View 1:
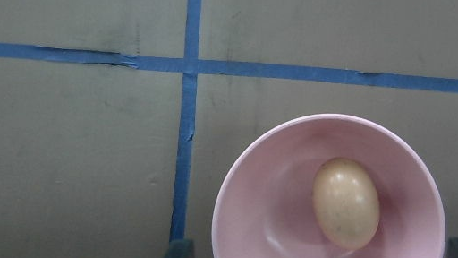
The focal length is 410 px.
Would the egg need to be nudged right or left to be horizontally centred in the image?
left
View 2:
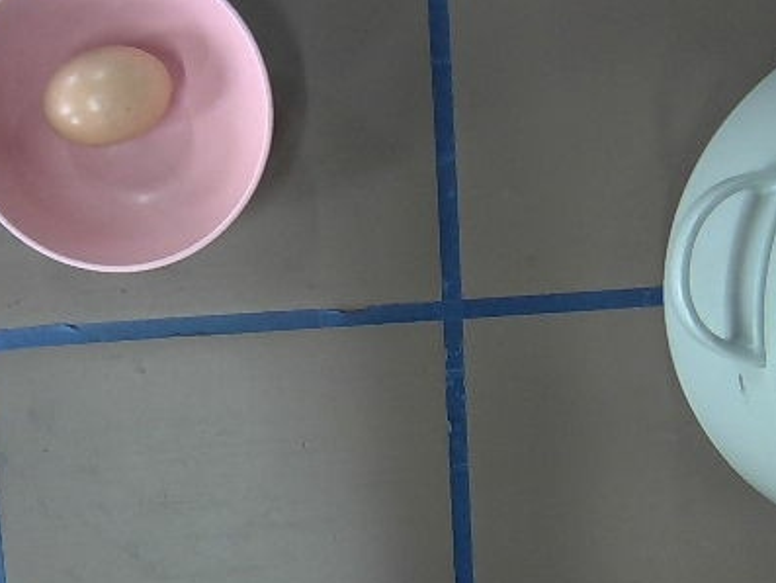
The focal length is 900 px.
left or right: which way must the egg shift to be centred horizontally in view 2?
right
